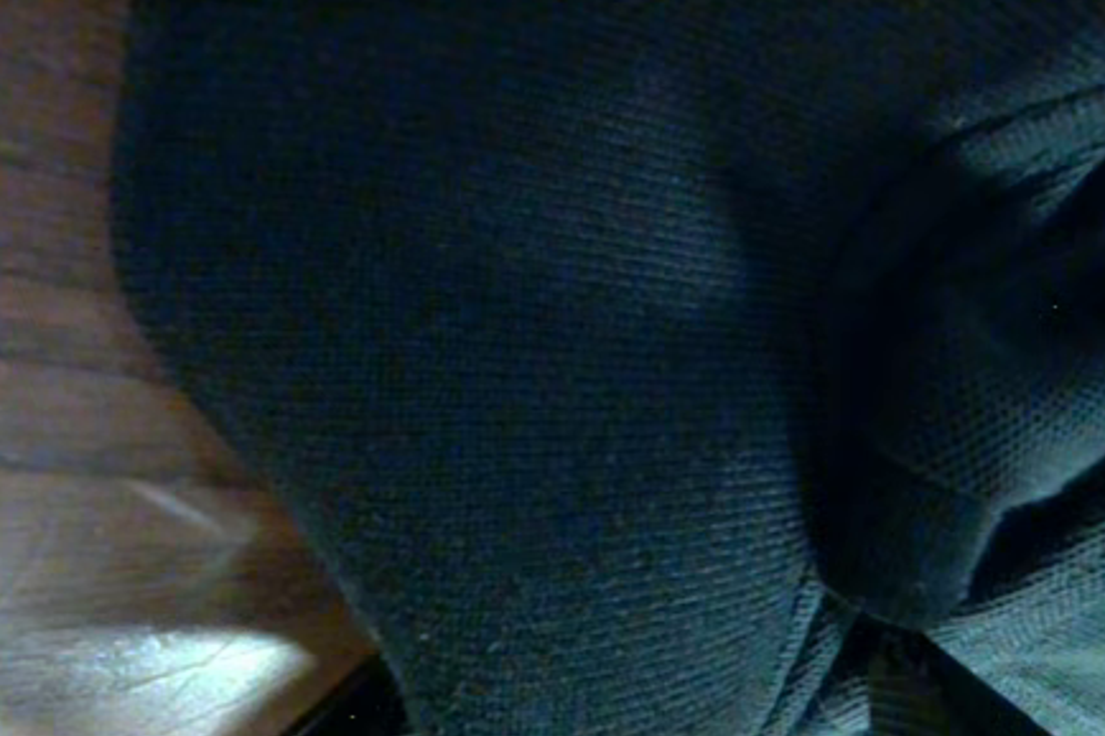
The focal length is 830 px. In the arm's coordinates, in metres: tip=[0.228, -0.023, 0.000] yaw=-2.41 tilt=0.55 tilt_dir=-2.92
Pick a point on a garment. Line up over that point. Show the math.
Garment: pixel (757, 281)
Going straight down, the gripper lands at: (661, 673)
Gap right in the image ≈ 0.009 m
Gap up in the image ≈ 0.049 m
Image right, in the arm's axes = (cos(yaw), sin(yaw)) = (cos(-2.41), sin(-2.41)) = (-0.744, -0.668)
Image up, in the arm's axes = (-sin(yaw), cos(yaw)) = (0.668, -0.744)
Move = gap right * image right + gap up * image up = 0.009 * (-0.744, -0.668) + 0.049 * (0.668, -0.744) = (0.026, -0.042) m
Goal = tip + move = (0.228, -0.023) + (0.026, -0.042) = (0.254, -0.065) m
Length of the move = sqrt(0.026^2 + (-0.042)^2) = 0.049 m
Lined up before the move (within 0.02 m)? 0.049 >= 0.02, so no
